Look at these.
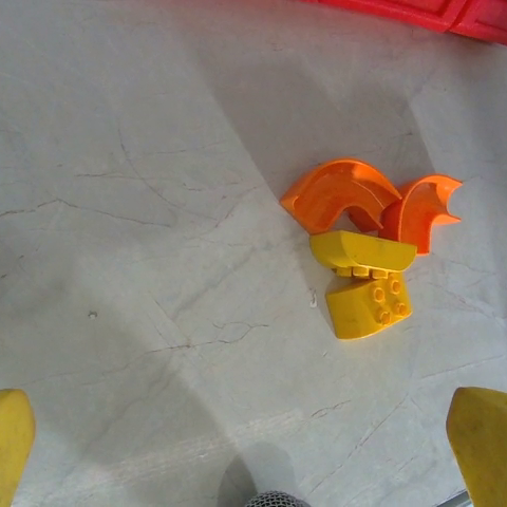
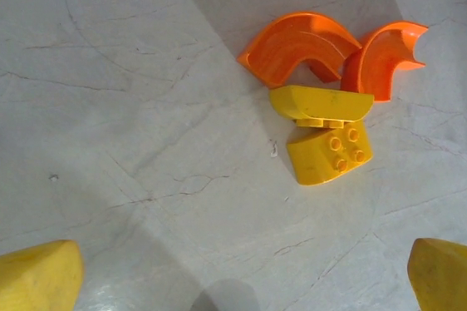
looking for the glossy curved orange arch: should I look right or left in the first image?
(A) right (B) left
(A) right
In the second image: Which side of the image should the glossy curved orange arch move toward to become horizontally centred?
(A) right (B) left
(B) left
